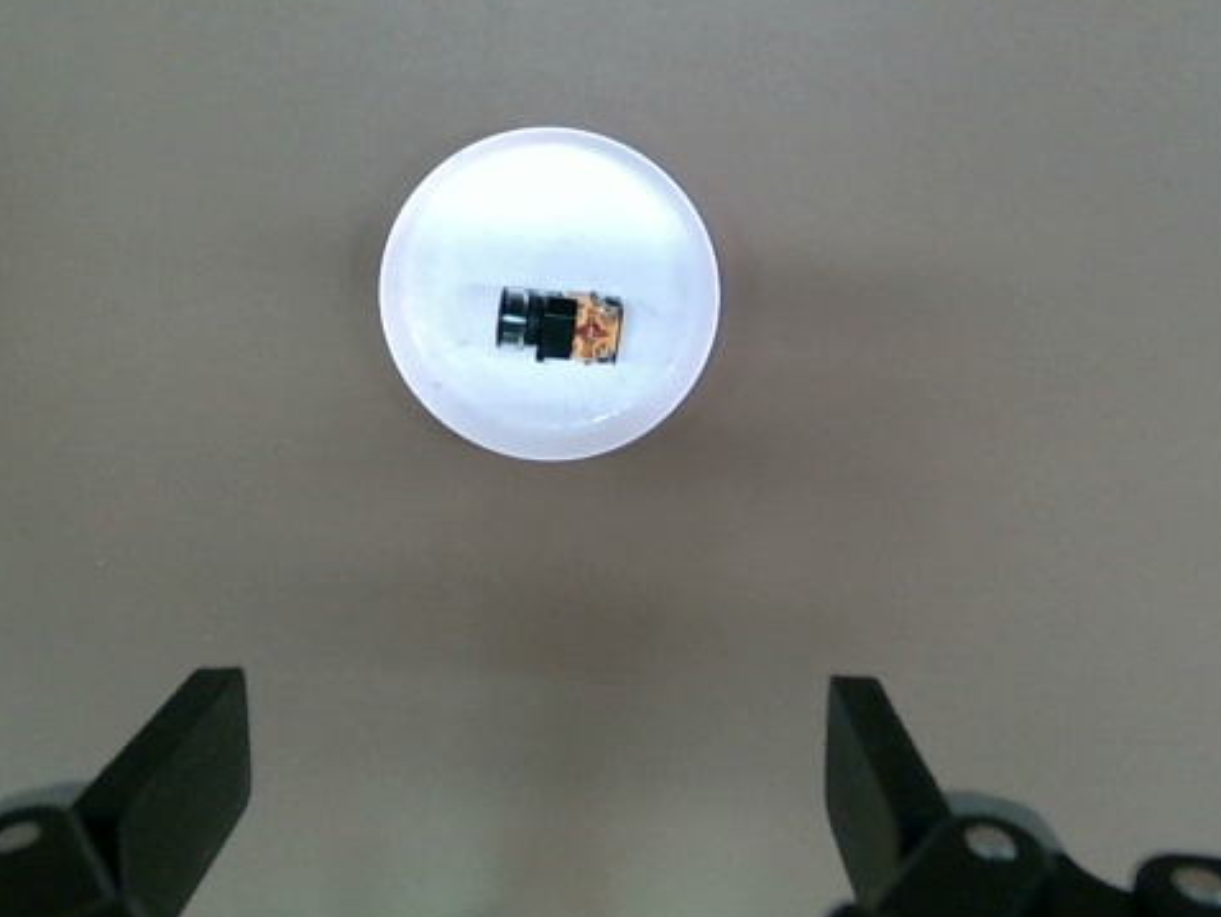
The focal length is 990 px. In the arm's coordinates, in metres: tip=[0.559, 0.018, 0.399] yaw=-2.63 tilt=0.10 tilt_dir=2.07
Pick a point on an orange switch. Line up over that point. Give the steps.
Orange switch: at (558, 325)
Spot straight below the gripper: (585, 301)
Error right in the image ≈ -0.014 m
Error up in the image ≈ -0.011 m
Image right, in the arm's axes = (cos(yaw), sin(yaw)) = (cos(-2.63), sin(-2.63)) = (-0.872, -0.490)
Image up, in the arm's axes = (-sin(yaw), cos(yaw)) = (0.490, -0.872)
Move = error right * image right + error up * image up = -0.014 * (-0.872, -0.490) + (-0.011) * (0.490, -0.872) = (0.007, 0.016) m
New position = tip + move = (0.559, 0.018) + (0.007, 0.016) = (0.566, 0.034) m
Distance to move = sqrt(0.007^2 + 0.016^2) = 0.017 m
Lined up before the move (within 0.02 m)? 0.017 < 0.02, so yes
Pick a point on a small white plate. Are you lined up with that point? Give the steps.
Small white plate: at (455, 386)
Spot straight below the gripper: (585, 301)
Error right in the image ≈ -0.075 m
Error up in the image ≈ -0.051 m
Image right, in the arm's axes = (cos(yaw), sin(yaw)) = (cos(-2.63), sin(-2.63)) = (-0.872, -0.490)
Image up, in the arm's axes = (-sin(yaw), cos(yaw)) = (0.490, -0.872)
Move = error right * image right + error up * image up = -0.075 * (-0.872, -0.490) + (-0.051) * (0.490, -0.872) = (0.040, 0.081) m
New position = tip + move = (0.559, 0.018) + (0.040, 0.081) = (0.599, 0.099) m
Distance to move = sqrt(0.040^2 + 0.081^2) = 0.090 m
Lined up (within 0.02 m)? 0.090 >= 0.02, so no
